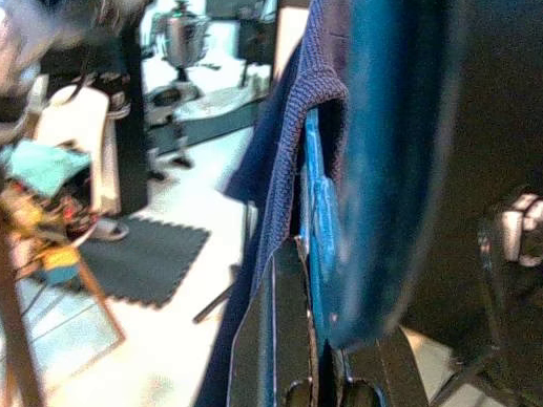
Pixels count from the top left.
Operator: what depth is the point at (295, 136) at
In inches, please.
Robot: It's roughly 4.6 in from the lens.
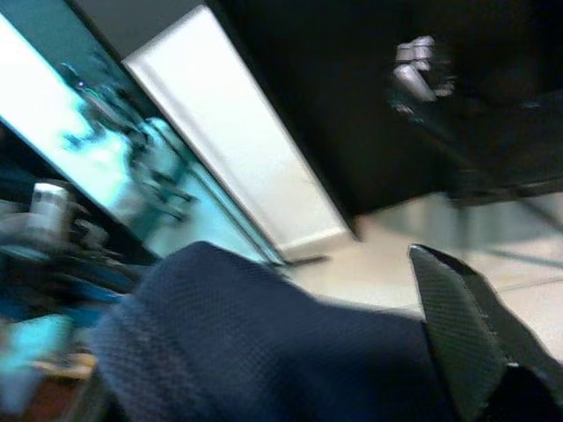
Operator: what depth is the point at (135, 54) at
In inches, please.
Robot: It's roughly 43.0 in from the lens.
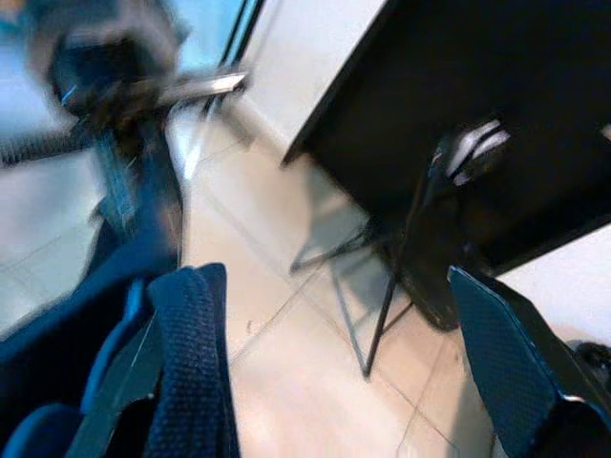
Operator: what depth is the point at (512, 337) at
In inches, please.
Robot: It's roughly 3.2 in from the lens.
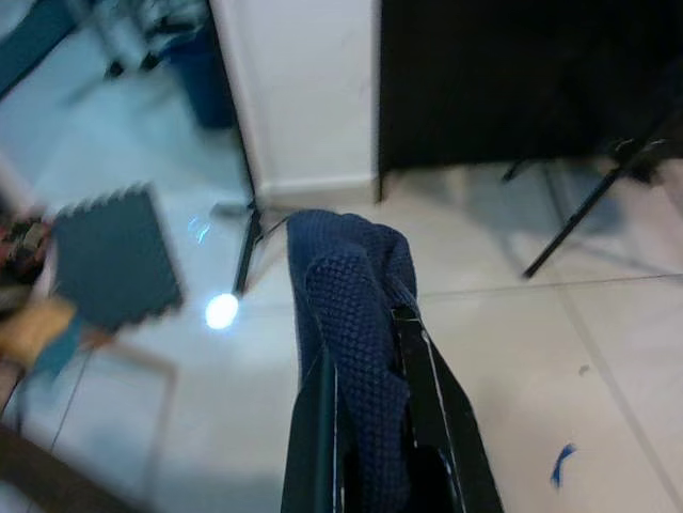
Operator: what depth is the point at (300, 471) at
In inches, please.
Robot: It's roughly 2.5 in from the lens.
